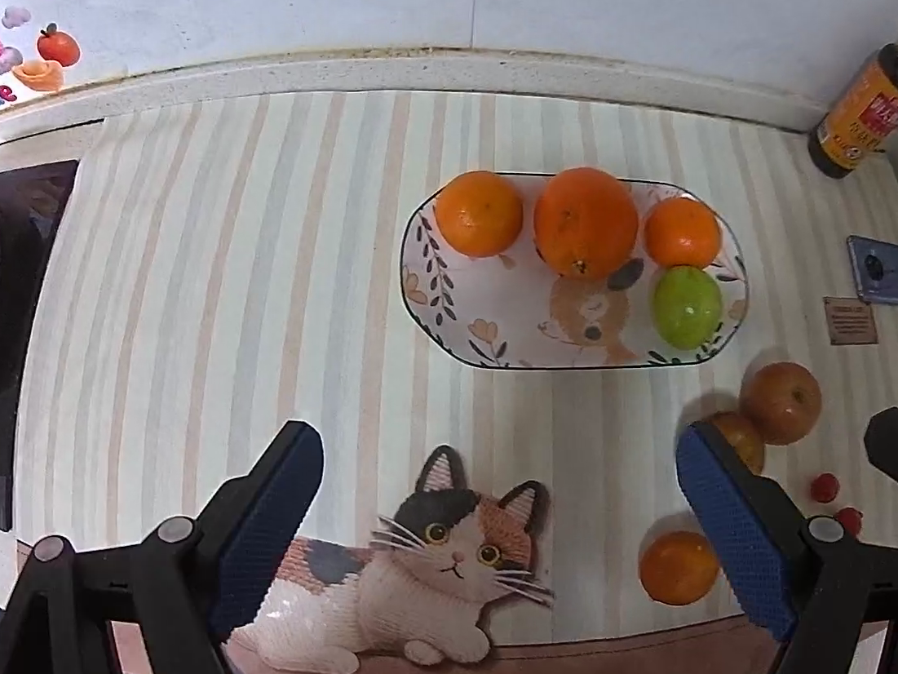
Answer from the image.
Query: Sliding the orange located at 477,208 straight sideways in the image until it meets the brown apple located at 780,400, which direction would it travel: left or right?
Result: right
Query: If this photo were rotated 90 degrees counterclockwise, would the orange located at 477,208 end up below or above the brown apple?
Result: below
